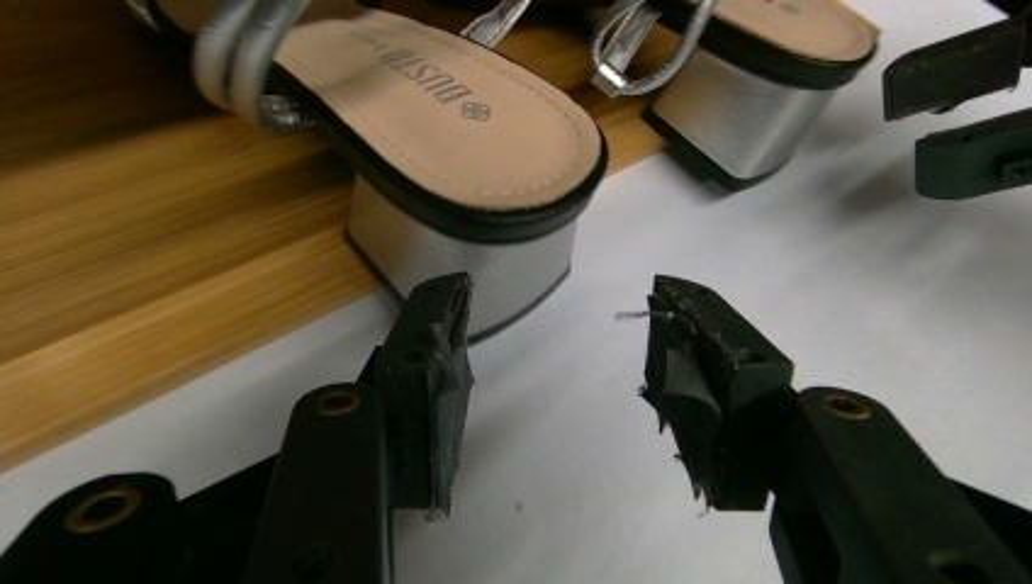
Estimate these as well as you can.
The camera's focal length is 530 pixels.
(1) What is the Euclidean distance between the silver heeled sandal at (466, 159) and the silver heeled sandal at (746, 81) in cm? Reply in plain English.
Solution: Around 11.9 centimeters, point to point.
